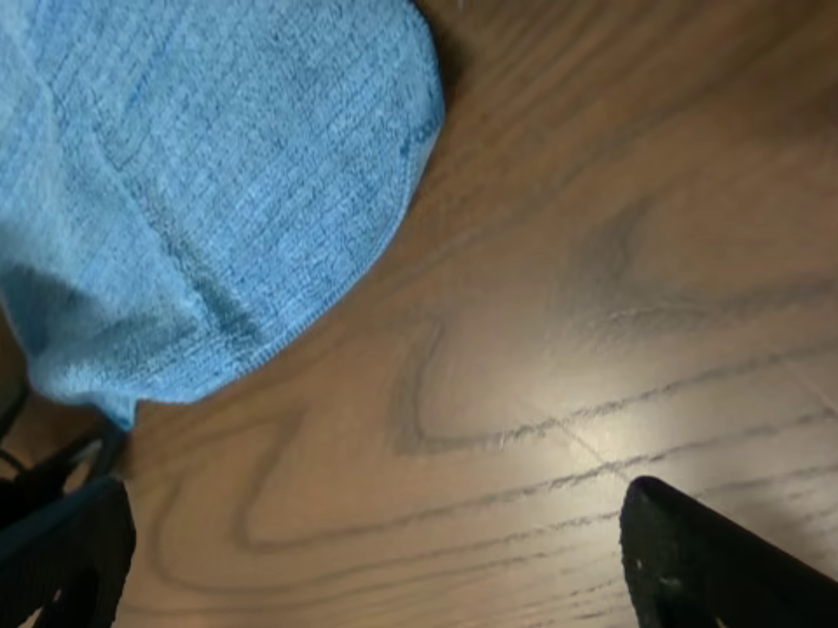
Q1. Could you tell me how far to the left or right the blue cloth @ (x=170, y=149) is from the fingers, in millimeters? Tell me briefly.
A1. Just about 82 mm left.

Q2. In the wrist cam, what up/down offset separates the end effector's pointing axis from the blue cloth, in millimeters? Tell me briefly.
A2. Should be 36 mm up.

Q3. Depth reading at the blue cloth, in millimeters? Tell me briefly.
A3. Estimated at 231 mm.

